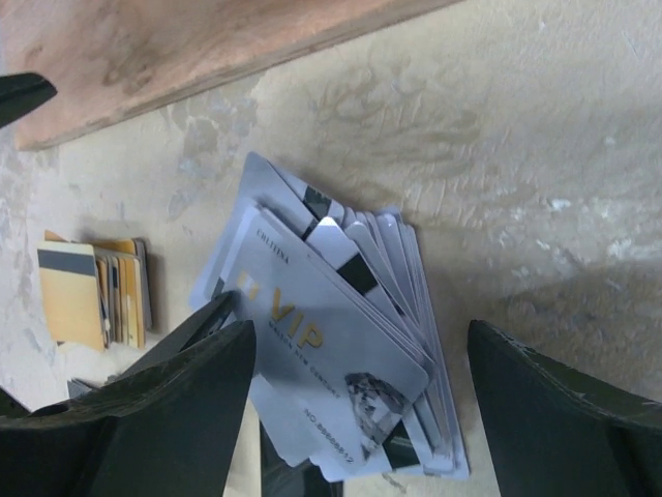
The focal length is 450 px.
Say the depth of the gold cards @ (89, 290).
Answer: approx. 11.0 inches
Is the separation between the fanned silver-grey cards @ (331, 331) and the camera under 3 inches?
Answer: no
From the camera's viewpoint, is the point at (492, 353) closer in than the point at (177, 473)?
Answer: no
Please report the distance between the lens and the point at (265, 114).
Answer: approx. 8.1 inches
